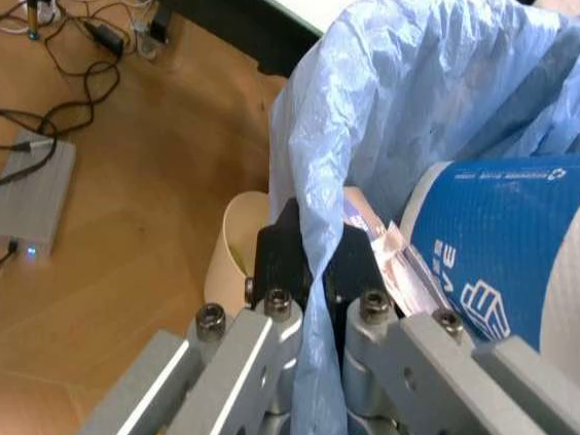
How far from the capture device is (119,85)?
1130 millimetres

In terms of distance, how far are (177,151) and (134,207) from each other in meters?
0.235

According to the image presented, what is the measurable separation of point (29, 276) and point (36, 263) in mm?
27

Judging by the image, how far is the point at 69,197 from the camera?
2.873 ft

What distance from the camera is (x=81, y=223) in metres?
0.863

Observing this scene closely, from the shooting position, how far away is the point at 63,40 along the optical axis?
109.5cm

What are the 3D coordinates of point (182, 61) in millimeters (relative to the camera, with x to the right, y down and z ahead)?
(-442, -482, 1353)

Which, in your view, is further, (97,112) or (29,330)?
(97,112)

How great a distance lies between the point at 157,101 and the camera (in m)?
1.187

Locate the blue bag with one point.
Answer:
(385, 103)

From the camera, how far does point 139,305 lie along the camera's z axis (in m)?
0.842

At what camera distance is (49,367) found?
0.697m

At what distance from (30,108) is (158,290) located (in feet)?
1.815

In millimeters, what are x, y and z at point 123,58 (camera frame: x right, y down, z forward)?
(-610, -439, 1197)

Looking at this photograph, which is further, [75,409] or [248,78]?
[248,78]

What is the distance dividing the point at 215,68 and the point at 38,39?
632 millimetres

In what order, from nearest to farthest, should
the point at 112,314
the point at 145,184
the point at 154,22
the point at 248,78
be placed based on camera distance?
1. the point at 112,314
2. the point at 145,184
3. the point at 154,22
4. the point at 248,78

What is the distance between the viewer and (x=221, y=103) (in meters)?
1.359
